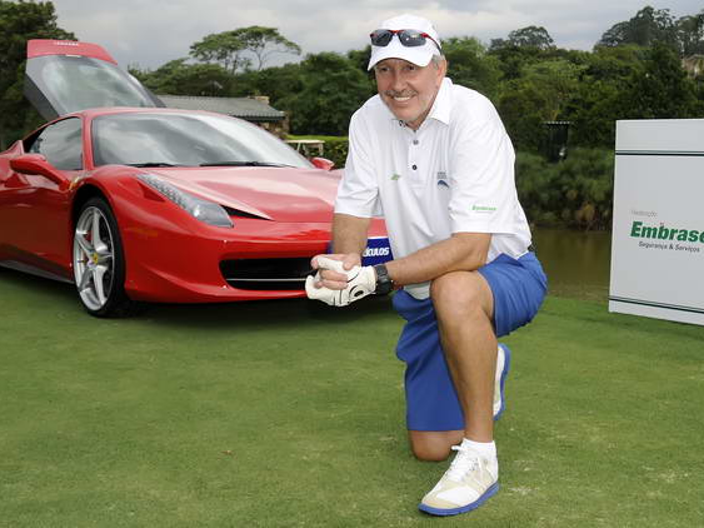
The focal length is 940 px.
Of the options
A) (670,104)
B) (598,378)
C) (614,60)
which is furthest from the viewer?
(614,60)

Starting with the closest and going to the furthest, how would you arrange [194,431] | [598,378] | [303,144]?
1. [194,431]
2. [598,378]
3. [303,144]

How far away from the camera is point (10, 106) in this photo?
5156cm

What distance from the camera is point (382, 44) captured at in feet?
9.53

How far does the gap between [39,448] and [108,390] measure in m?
0.78

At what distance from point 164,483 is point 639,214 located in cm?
384

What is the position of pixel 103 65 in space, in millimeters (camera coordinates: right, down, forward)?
(-3035, -2417, 11412)

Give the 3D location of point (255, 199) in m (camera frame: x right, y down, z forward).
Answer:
(-0.53, -0.36, 5.19)

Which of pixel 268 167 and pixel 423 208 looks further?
pixel 268 167

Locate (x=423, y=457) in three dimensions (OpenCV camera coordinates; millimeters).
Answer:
(233, 632, 3072)

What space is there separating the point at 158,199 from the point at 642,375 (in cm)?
264

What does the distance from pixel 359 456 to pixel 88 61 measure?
941 cm

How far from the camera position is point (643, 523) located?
2.54 meters

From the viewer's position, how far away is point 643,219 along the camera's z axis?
18.8ft

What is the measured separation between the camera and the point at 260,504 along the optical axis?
8.81ft

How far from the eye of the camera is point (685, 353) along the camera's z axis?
186 inches

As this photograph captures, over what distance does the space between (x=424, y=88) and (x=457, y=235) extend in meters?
0.49

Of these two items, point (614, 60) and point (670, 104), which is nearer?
point (670, 104)

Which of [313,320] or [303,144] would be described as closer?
[313,320]

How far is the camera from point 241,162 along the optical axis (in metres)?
5.99

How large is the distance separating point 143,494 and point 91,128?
147 inches

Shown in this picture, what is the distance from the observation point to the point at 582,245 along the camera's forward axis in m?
17.0

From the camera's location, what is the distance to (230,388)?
4.01 m
